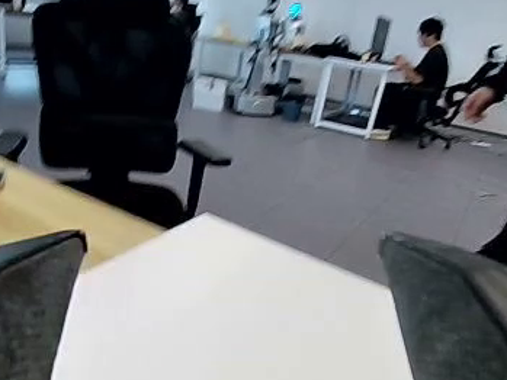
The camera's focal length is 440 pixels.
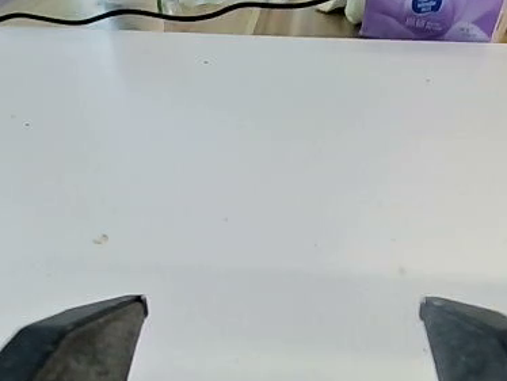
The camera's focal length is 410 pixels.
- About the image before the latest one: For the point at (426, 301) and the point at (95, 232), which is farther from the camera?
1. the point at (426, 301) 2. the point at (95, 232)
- 2. the point at (95, 232)
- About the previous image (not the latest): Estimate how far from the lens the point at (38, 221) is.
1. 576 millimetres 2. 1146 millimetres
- 1. 576 millimetres
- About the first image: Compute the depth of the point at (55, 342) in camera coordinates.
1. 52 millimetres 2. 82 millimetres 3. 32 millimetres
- 2. 82 millimetres
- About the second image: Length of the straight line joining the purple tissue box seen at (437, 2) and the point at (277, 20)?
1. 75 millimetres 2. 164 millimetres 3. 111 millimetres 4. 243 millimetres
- 2. 164 millimetres
